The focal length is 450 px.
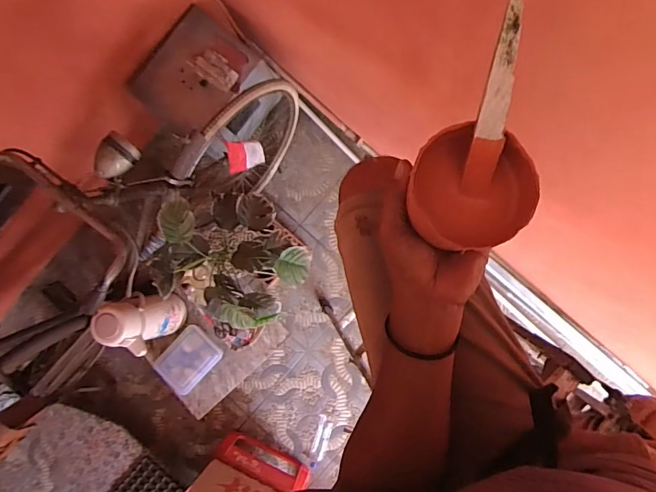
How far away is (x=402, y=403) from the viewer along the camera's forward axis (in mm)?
435

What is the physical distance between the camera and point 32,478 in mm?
2065

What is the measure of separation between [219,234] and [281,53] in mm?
844

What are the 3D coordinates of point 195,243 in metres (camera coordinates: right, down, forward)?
(-0.402, -0.006, 1.377)

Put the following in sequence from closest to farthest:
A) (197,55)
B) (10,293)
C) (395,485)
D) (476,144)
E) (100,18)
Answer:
(476,144), (395,485), (100,18), (197,55), (10,293)

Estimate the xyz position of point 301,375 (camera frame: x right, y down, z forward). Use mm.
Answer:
(-120, 583, 2005)

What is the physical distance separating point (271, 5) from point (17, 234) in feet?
4.75

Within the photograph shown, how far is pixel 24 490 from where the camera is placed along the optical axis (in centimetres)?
207.5

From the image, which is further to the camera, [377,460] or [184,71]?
[184,71]

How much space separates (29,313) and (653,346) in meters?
2.61

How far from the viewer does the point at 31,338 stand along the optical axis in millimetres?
1445

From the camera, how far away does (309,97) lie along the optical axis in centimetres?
196.9

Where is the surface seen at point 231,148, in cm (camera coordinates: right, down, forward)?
(-31.2, -31.9, 147.3)

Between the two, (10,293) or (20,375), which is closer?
(20,375)

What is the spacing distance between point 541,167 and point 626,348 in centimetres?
112.0

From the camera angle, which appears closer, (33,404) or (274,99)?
(33,404)

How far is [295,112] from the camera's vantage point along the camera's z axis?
185.7cm

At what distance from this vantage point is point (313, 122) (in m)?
2.02

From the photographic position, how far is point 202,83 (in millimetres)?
1720

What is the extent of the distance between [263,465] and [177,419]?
46.3cm

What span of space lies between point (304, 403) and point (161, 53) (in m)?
1.56

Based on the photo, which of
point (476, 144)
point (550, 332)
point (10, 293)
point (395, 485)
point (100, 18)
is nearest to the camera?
point (476, 144)

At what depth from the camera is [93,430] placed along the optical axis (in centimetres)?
184.9
